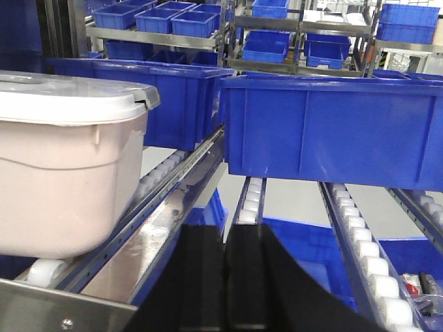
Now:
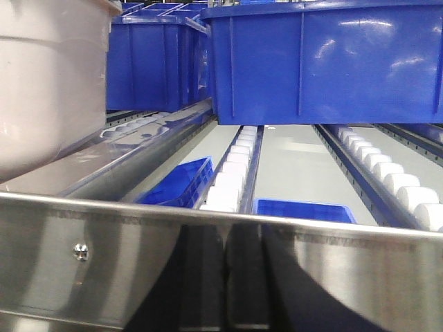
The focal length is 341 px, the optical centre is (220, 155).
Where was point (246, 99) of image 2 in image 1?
[254, 154]
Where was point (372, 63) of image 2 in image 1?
[365, 136]
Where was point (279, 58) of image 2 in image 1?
[286, 124]
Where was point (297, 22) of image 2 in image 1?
[303, 98]
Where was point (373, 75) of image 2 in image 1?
[365, 146]
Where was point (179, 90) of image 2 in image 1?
[195, 133]
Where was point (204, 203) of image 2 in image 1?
hidden
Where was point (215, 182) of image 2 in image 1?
hidden
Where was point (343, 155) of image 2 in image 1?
[334, 217]
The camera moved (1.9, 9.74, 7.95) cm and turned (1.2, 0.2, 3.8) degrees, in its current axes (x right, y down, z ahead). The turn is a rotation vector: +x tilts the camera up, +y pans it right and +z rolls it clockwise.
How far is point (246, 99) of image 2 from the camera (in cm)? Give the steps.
In image 1: (254, 154)
Lens distortion: small
With the camera's turn undone = (254, 154) rotated by (-1.2, -0.2, -3.8) degrees = (253, 159)
Shift in y = 159 − 99 = 60 px
Pixels from centre = 159 − 155 = 4 px
Depth = (focal length × move down − pixels from centre × move ahead) / shift = (341 × 9.74 − 4 × 7.95) / 60 = (3321.34 − 31.8) / 60 = 3289.54 / 60 = 54.8 cm
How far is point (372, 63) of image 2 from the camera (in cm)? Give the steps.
In image 1: (365, 136)
Lens distortion: small
With the camera's turn undone = (365, 136) rotated by (-1.2, -0.2, -3.8) degrees = (362, 134)
Shift in y = 134 − 63 = 71 px
Pixels from centre = 134 − 155 = -21 px
Depth = (focal length × move down − pixels from centre × move ahead) / shift = (341 × 9.74 − (-21) × 7.95) / 71 = (3321.34 − (-166.95)) / 71 = 3488.29 / 71 = 49.1 cm
